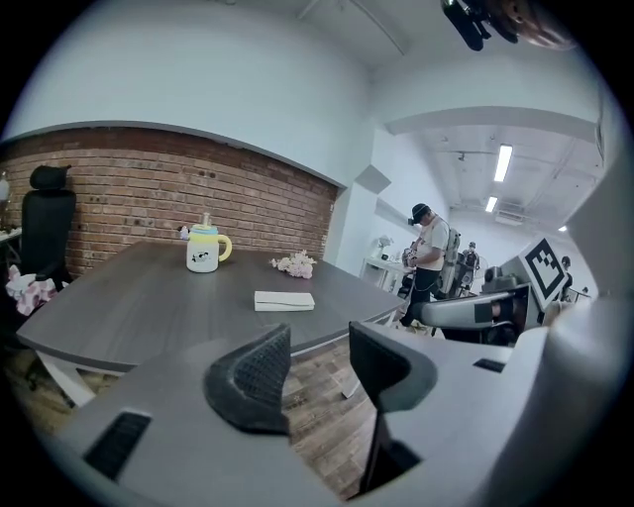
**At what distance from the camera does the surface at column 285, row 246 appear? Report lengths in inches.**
Depth: 48.4 in.

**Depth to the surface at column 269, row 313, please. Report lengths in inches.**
13.9 in or so.

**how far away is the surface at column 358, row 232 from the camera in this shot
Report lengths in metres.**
About 1.436 m from the camera.

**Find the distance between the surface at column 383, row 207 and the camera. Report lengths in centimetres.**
It's about 186.7 cm away.

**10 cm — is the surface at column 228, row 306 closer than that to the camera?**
No.

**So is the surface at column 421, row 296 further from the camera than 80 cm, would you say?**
Yes.

